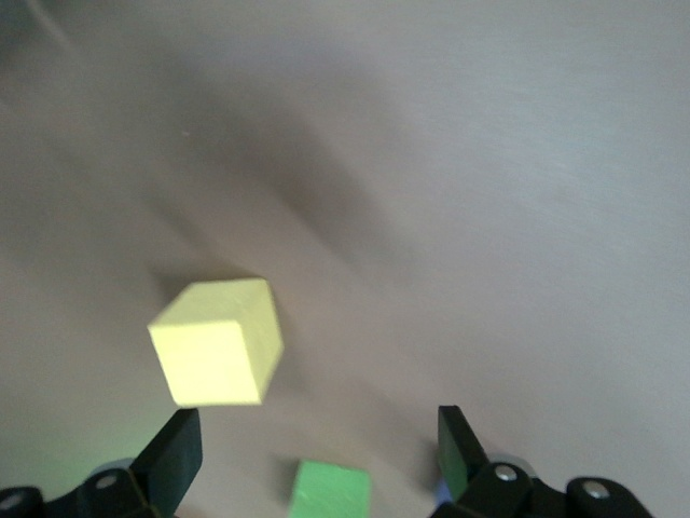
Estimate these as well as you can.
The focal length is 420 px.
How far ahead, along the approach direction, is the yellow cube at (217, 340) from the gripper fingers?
About 8.1 centimetres
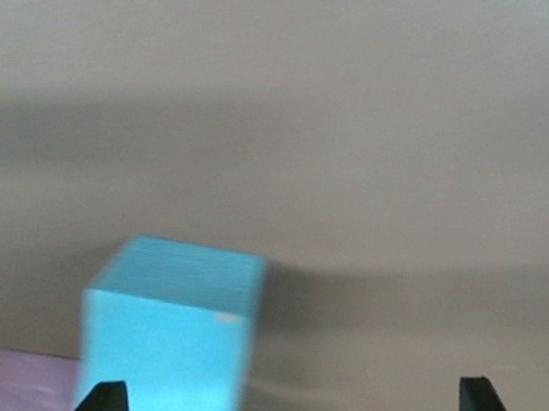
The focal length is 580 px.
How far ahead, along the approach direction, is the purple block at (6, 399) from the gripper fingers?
About 7.9 centimetres
